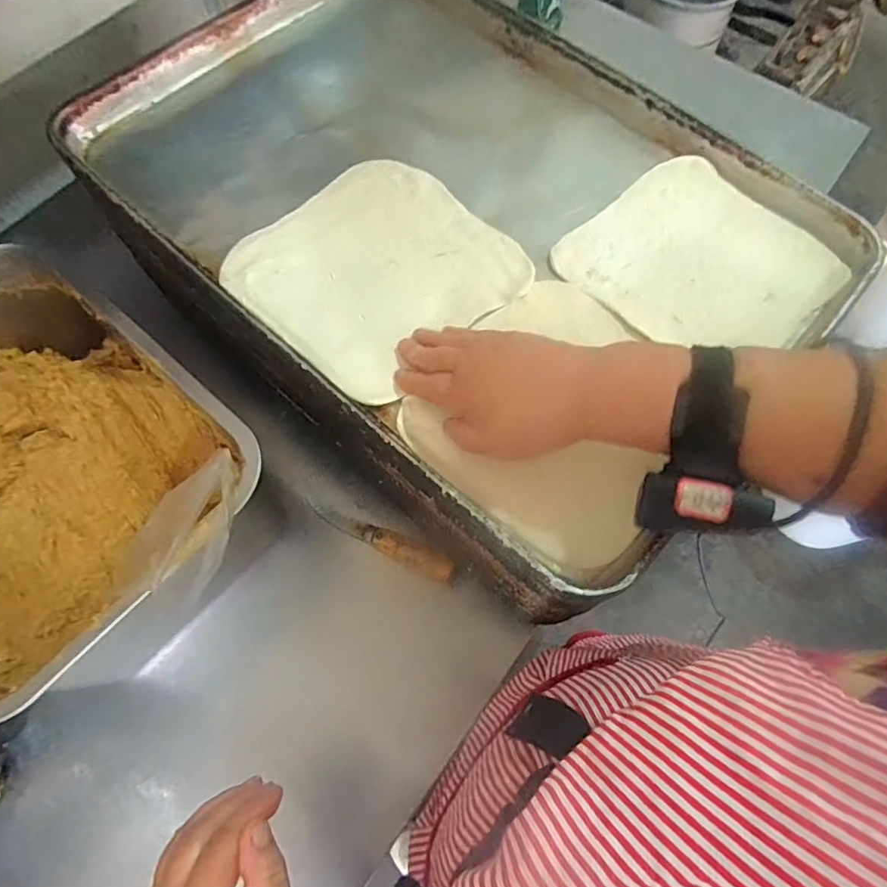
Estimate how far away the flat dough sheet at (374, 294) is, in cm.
43.5
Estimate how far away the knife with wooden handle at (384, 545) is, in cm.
52.3
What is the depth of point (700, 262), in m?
0.441
